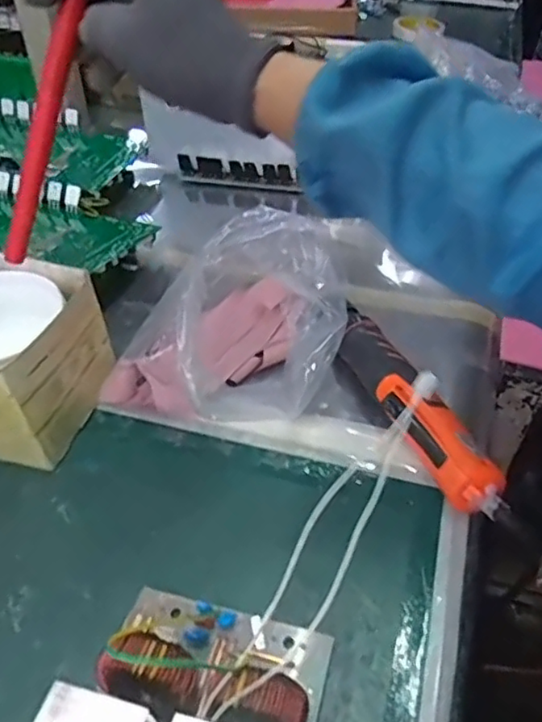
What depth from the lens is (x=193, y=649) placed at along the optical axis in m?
0.38

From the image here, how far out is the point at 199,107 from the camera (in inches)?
12.80

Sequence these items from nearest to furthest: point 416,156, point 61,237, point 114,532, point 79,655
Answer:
point 416,156 < point 79,655 < point 114,532 < point 61,237

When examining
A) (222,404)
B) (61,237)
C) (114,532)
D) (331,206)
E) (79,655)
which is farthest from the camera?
(61,237)

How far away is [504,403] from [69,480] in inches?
14.56

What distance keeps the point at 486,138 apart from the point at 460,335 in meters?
0.27

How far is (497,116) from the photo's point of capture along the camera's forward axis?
28.7 centimetres

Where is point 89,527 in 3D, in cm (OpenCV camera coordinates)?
(-12.1, 11.2, 44.2)

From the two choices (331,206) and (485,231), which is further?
(331,206)

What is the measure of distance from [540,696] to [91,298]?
31.54 inches

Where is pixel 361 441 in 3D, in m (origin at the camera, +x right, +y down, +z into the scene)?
(0.072, 0.061, 0.473)

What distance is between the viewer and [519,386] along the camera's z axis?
52.6cm

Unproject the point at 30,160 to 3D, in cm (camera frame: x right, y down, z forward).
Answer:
(-14.4, -12.2, 37.3)

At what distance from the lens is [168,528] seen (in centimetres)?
44.0

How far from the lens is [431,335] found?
0.55m

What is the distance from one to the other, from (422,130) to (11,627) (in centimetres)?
37.5

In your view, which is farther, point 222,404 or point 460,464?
point 222,404

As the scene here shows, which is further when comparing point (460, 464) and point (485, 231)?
point (460, 464)

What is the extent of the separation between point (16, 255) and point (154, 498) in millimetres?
190

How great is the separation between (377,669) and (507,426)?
278 mm

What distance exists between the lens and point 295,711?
1.049 feet

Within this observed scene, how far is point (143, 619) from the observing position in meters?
0.39

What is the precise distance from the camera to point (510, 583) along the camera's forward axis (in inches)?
31.32
